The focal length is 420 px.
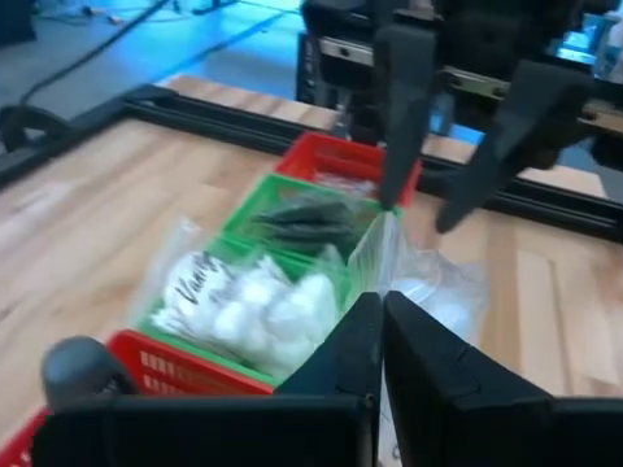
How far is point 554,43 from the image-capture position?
17.2 centimetres

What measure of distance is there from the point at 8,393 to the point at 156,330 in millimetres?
126

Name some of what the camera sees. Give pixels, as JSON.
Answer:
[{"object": "green tray", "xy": [261, 206]}]

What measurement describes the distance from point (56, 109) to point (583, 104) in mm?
2769

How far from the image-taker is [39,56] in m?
2.933

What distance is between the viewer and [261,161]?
0.593 metres

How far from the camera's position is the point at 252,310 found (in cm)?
31.8

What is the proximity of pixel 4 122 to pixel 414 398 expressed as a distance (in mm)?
658

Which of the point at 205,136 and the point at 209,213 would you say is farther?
the point at 205,136

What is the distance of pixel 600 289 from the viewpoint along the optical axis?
0.440 metres

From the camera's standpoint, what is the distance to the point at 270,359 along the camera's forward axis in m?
0.301

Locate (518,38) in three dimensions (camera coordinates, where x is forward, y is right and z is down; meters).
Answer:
(0.172, 0.088, -0.084)

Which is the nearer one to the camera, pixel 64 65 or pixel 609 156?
pixel 609 156

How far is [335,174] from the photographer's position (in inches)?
22.06

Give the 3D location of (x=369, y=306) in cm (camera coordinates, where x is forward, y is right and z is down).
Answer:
(9.3, 1.3, 1.6)

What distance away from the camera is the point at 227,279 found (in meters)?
0.334

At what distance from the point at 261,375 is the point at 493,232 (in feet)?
1.177
